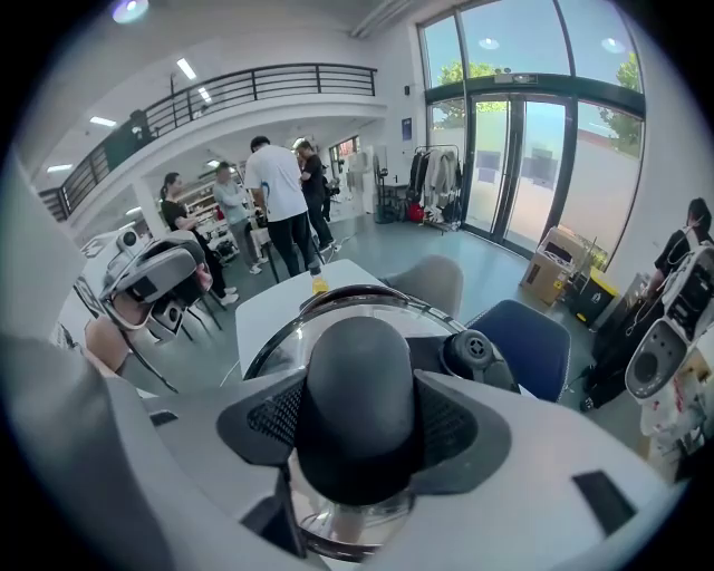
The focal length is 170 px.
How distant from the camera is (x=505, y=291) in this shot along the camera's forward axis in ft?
5.862

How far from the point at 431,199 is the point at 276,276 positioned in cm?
352.7

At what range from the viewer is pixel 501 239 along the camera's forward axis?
2613 mm

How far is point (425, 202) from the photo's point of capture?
11.778ft

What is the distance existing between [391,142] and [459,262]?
370.1 cm

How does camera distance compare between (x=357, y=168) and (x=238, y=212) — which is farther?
(x=357, y=168)

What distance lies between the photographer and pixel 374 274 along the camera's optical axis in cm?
235.7

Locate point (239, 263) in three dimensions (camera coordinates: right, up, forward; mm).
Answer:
(-2515, 538, 3044)

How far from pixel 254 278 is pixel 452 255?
327.2 centimetres

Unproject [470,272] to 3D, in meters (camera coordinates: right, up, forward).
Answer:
(1.568, 0.243, 2.164)

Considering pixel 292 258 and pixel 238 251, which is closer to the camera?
pixel 292 258

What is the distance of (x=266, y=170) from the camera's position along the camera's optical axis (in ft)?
4.073

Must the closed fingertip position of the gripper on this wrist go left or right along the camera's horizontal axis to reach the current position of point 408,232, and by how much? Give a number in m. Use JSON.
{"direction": "right", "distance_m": 1.039}

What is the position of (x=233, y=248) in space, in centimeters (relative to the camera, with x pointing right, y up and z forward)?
(-297.1, 97.4, 335.5)

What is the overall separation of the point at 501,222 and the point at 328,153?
6544 millimetres

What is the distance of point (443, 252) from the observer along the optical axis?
265.2cm

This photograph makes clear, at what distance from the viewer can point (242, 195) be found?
2175 mm

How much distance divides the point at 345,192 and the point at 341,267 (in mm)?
6046

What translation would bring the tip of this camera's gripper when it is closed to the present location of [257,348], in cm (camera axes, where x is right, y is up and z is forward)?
(-37.4, -16.4, 44.1)

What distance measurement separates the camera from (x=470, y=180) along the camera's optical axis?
2672mm

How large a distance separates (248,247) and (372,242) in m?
2.228

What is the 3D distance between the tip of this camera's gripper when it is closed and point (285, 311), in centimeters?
66.2

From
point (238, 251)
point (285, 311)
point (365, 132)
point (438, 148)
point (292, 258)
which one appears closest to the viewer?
point (285, 311)

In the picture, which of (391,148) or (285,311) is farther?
(391,148)

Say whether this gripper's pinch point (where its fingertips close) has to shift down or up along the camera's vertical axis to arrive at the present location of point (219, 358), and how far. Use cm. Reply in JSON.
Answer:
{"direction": "down", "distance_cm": 68.2}

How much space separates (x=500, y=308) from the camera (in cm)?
53.0

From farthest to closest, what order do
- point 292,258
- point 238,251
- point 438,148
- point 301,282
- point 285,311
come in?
point 238,251
point 438,148
point 292,258
point 301,282
point 285,311
